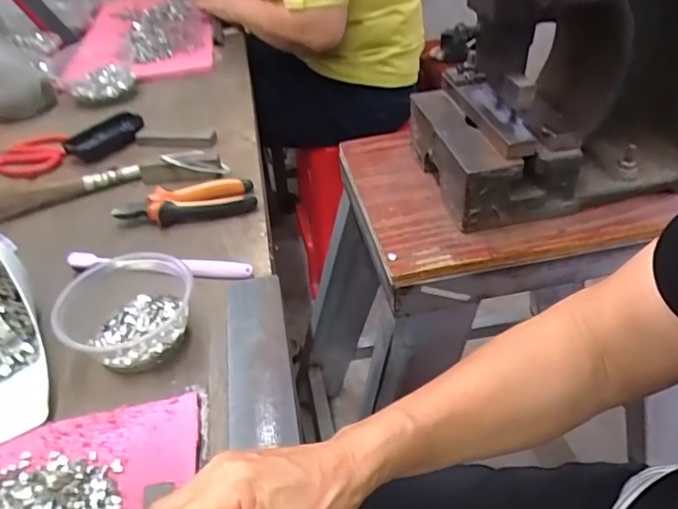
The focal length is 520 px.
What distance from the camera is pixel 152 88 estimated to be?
87.4 centimetres

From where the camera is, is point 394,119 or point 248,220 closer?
point 248,220

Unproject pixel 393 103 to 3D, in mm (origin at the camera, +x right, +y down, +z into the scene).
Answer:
(131, -361, 1238)

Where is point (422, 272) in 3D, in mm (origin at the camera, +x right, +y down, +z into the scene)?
(88, 19, 543)

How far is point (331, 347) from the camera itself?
3.443 ft

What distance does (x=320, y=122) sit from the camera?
118.2 cm

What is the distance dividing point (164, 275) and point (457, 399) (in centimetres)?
27.7

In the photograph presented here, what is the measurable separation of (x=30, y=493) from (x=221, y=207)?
1.074 feet

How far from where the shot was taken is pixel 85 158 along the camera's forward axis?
0.697 meters

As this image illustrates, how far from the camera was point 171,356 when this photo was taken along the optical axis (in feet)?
1.413

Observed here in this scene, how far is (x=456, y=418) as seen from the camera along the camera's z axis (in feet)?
1.089

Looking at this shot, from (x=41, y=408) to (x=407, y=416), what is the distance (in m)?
0.273

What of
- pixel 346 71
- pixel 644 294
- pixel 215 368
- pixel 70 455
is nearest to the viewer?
pixel 644 294

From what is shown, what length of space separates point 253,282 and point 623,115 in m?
0.463

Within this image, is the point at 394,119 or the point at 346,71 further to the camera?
the point at 394,119

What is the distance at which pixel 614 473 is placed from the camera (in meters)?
0.462

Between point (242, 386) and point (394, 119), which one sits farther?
point (394, 119)

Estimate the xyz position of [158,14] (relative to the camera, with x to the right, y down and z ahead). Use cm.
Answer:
(-40.2, -53.4, 114.9)

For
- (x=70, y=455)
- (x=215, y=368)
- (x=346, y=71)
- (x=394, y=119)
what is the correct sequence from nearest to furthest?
1. (x=70, y=455)
2. (x=215, y=368)
3. (x=346, y=71)
4. (x=394, y=119)

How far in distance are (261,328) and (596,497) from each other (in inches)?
12.33

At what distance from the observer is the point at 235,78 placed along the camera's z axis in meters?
0.921

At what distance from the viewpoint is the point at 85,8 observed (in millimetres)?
1124

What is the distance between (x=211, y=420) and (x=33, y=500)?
0.117 meters
